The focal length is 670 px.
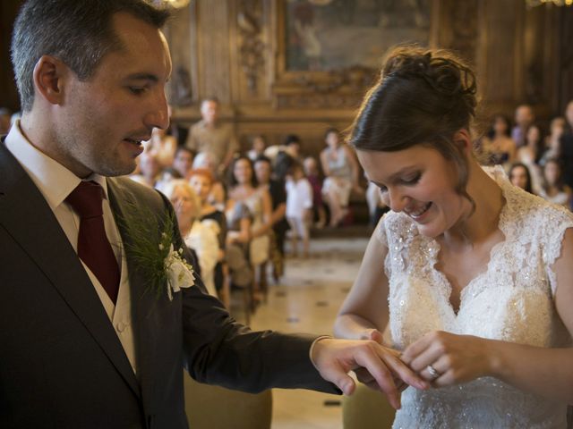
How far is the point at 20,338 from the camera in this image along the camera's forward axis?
1.32 metres

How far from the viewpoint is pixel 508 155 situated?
9.73 meters

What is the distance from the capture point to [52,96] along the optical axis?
146 cm

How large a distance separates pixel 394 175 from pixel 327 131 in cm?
1132

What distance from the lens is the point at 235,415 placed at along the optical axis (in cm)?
215

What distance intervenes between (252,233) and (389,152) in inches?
215

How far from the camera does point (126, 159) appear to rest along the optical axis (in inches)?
59.0

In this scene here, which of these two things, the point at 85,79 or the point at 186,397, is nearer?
the point at 85,79

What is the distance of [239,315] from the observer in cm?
675

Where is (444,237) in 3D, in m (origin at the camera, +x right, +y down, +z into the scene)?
(0.48, 0.07, 2.03)

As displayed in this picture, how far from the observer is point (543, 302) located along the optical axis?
5.84 ft

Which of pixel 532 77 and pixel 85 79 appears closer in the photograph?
pixel 85 79

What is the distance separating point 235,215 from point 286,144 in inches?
229

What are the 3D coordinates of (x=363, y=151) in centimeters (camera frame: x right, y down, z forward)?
(20, -16, 175)

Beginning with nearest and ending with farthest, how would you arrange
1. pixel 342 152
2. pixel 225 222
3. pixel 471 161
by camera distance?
1. pixel 471 161
2. pixel 225 222
3. pixel 342 152

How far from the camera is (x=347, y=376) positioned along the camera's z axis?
5.37ft

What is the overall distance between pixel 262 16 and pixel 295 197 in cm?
515

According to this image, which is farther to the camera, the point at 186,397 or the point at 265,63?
the point at 265,63

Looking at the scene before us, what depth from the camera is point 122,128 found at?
4.85 feet

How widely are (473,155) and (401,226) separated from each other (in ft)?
1.08

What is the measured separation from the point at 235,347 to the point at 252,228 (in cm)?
543

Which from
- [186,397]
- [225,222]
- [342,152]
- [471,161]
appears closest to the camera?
[471,161]

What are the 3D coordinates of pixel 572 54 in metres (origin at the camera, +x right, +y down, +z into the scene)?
(5.66, -3.16, 13.21)
